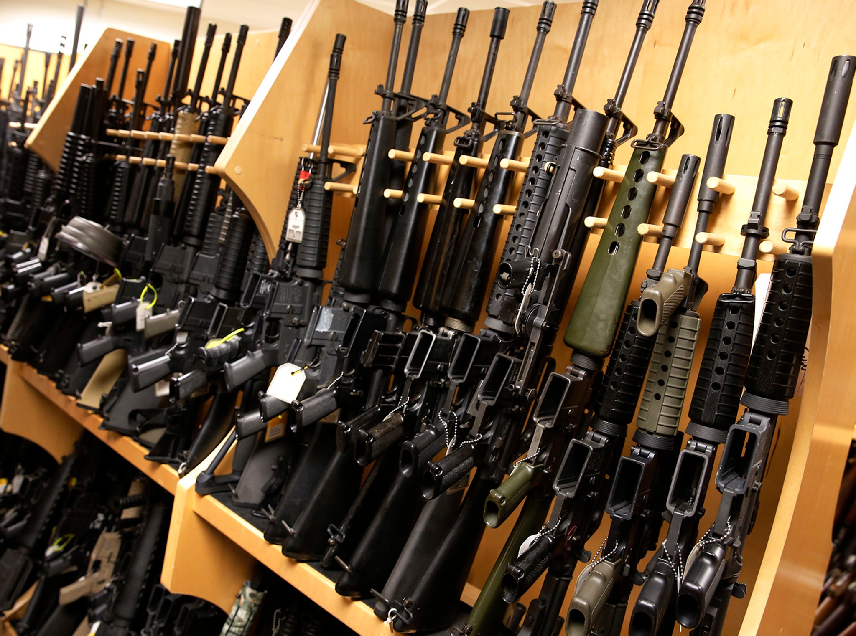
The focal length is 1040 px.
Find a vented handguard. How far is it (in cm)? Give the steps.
Pixel: (781, 330)
Edges: (768, 398), (798, 255)
Span in the image = √((798 - 768)² + (398 - 255)²) = 146 px
True span ≈ 17.5 cm
Depth = focal length · true span / span in the image = 1040 · 17.5 / 146 = 124.7 cm
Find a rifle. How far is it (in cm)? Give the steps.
Pixel: (392, 295)
Edges: (358, 594), (460, 8)
Span in the image = √((460 - 358)² + (594 - 8)²) = 595 px
True span ≈ 96.1 cm
Depth = focal length · true span / span in the image = 1040 · 96.1 / 595 = 168.0 cm
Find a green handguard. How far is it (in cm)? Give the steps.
Pixel: (615, 260)
Edges: (585, 352), (650, 150)
Span in the image = √((650 - 585)² + (352 - 150)²) = 212 px
True span ≈ 29.5 cm
Depth = focal length · true span / span in the image = 1040 · 29.5 / 212 = 144.7 cm
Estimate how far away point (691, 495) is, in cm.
129.1
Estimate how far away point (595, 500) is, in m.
1.41
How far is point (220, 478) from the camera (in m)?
1.93
